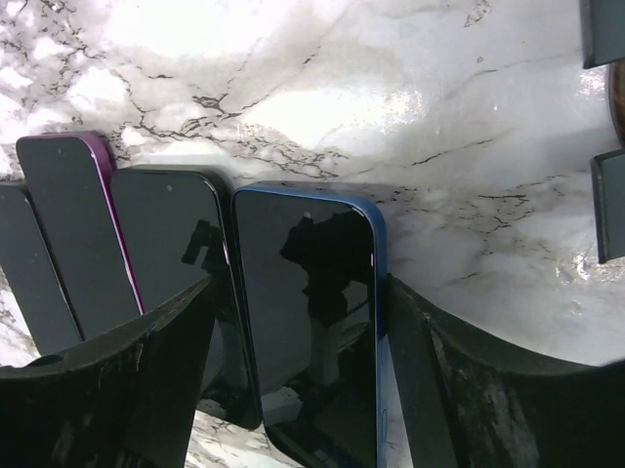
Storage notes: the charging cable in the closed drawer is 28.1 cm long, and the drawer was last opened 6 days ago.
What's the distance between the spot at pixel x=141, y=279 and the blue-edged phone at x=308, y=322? 0.100 m
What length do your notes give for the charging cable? The charging cable is 28.1 cm long.
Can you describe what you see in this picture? Dark, glossy phone-like slabs lie side by side on a marble-patterned surface, with black gripper fingers around the blue-edged one and parts of other objects at the right edge.
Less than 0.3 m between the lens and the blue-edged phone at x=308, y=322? Yes
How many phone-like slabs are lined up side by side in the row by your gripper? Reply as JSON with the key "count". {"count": 4}
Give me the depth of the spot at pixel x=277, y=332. 0.175 m
